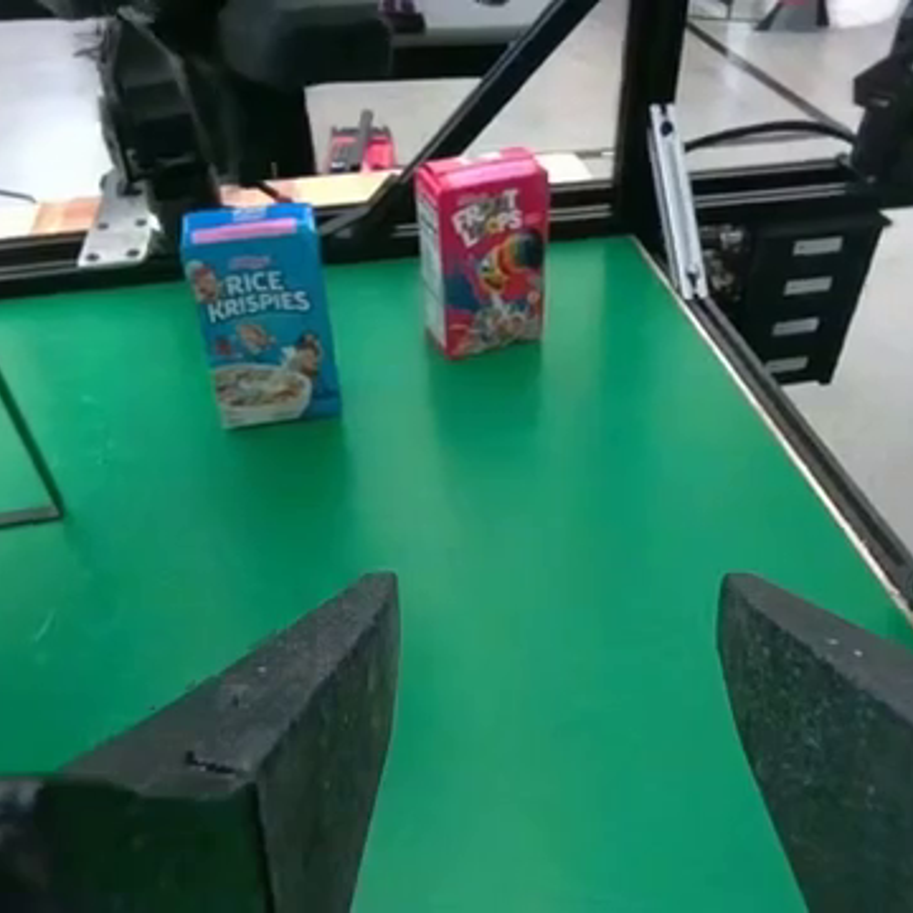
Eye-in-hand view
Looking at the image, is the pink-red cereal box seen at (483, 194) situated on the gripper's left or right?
left
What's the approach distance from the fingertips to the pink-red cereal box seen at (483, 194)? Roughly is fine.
42 centimetres
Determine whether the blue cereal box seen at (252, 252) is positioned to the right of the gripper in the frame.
no
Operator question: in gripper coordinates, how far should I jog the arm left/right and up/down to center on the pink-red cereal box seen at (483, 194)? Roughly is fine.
left: 1 centimetre, up: 4 centimetres
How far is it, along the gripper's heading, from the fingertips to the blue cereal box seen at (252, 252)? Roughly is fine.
35 centimetres
